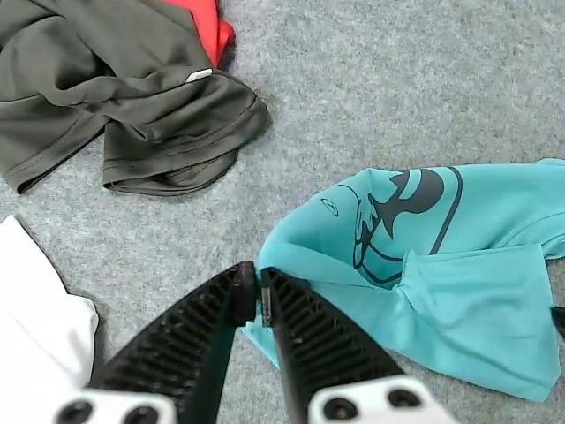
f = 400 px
**Question:** What's the depth to the spot at [267, 296]?
1: 18cm
2: 27cm
3: 12cm
**Answer:** 3

**Question:** What's the depth to the spot at [70, 285]?
1: 64cm
2: 33cm
3: 128cm
**Answer:** 2

**Question:** What's the depth to the spot at [175, 342]?
1: 9cm
2: 5cm
**Answer:** 1

**Question:** What's the depth to the spot at [174, 47]?
1: 8cm
2: 30cm
3: 16cm
**Answer:** 2

**Question:** What's the depth to the spot at [256, 64]?
1: 12cm
2: 56cm
3: 20cm
4: 33cm
**Answer:** 4

**Question:** What's the depth to the spot at [322, 97]?
1: 33cm
2: 16cm
3: 47cm
4: 23cm
**Answer:** 1

**Question:** From this vantage point, how far off is the spot at [56, 205]?
1: 71cm
2: 49cm
3: 33cm
**Answer:** 3

